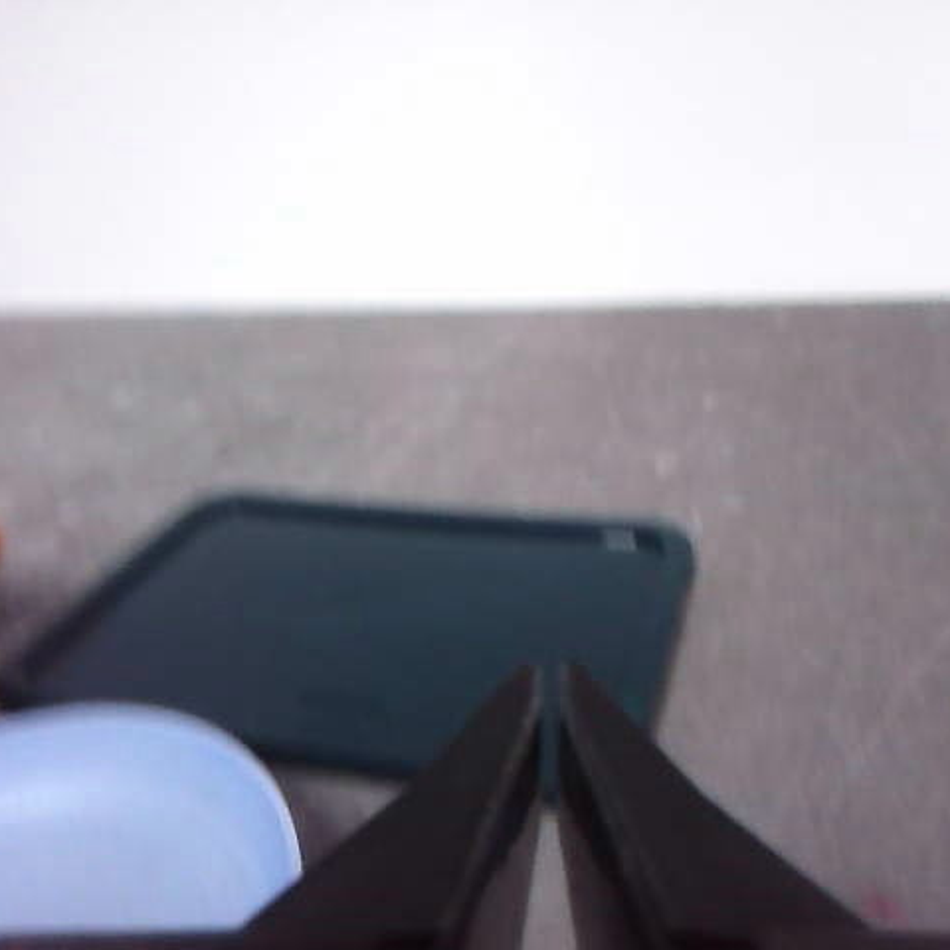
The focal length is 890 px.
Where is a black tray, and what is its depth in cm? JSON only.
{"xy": [373, 622], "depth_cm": 37.0}
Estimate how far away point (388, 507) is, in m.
0.449
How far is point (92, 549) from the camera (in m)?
0.460
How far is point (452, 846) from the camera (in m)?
0.076
